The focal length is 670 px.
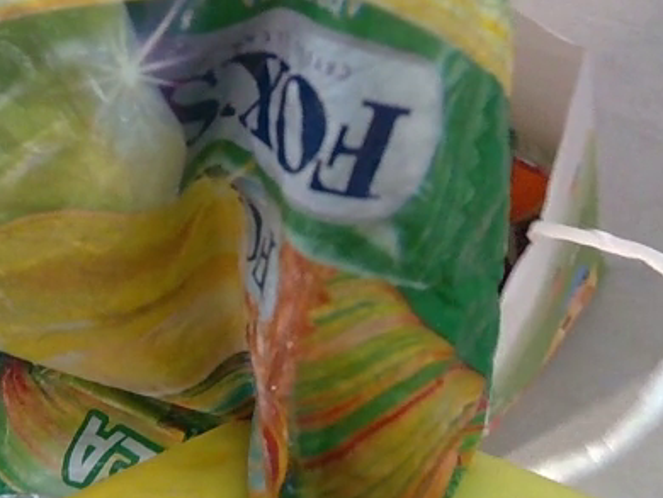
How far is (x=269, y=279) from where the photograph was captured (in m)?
0.06

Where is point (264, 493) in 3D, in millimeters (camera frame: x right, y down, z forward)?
(-7, 24, 68)

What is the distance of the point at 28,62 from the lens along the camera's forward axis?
6.4 cm

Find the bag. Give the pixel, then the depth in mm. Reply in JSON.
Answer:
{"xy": [551, 230], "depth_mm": 214}

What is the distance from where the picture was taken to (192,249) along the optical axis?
0.08m

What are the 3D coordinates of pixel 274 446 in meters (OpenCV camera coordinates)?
(-0.006, 0.019, 0.065)

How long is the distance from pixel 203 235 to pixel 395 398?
29 millimetres

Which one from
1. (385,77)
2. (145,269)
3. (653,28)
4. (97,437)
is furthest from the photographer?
(653,28)

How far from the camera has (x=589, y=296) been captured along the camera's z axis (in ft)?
1.44

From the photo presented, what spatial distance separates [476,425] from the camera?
0.07m

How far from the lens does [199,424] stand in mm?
99

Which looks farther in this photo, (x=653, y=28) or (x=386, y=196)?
(x=653, y=28)

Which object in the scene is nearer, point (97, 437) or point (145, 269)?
point (145, 269)

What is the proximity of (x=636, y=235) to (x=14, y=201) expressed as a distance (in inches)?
17.76

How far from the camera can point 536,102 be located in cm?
28.0

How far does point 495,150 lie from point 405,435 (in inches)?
1.08

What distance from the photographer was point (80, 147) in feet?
0.22

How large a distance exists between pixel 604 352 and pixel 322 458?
0.42 meters
